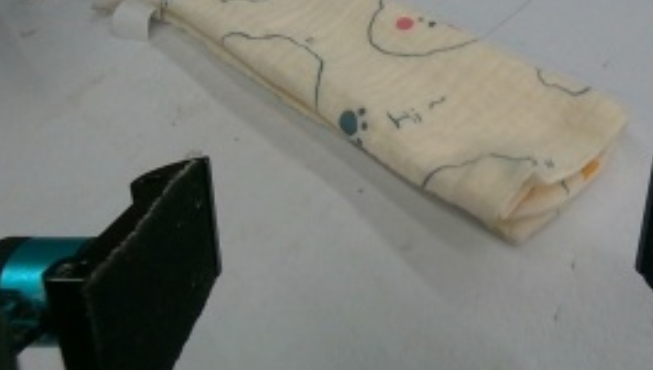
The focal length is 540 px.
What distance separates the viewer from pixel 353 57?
222 millimetres

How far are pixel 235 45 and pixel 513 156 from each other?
13.9 cm

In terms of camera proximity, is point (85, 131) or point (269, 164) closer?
point (269, 164)

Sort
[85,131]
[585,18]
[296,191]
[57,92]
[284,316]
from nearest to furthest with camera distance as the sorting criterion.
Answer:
[284,316], [296,191], [585,18], [85,131], [57,92]

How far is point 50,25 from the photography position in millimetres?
349

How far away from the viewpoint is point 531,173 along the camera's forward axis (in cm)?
16.1

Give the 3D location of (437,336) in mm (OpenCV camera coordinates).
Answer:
(35, 48, 168)

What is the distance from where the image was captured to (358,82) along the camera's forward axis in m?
0.211

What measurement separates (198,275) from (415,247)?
0.109 metres

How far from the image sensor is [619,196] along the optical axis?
0.181m

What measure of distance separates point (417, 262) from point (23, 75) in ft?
0.856

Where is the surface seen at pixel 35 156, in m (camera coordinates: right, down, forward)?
(-0.140, -0.014, 0.270)

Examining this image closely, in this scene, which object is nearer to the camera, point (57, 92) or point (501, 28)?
point (501, 28)

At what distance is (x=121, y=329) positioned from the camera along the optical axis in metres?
0.072

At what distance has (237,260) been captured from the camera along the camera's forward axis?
8.05 inches

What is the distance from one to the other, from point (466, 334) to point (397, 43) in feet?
0.398

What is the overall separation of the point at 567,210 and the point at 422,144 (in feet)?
0.186

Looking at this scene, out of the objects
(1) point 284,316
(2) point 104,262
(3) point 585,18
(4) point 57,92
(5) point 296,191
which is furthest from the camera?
(4) point 57,92

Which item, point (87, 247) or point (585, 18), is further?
point (585, 18)

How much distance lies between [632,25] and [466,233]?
0.133m

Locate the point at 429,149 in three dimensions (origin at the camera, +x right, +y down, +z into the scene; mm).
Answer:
(36, -12, 184)

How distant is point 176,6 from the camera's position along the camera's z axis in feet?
0.936

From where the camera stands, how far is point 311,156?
0.227m
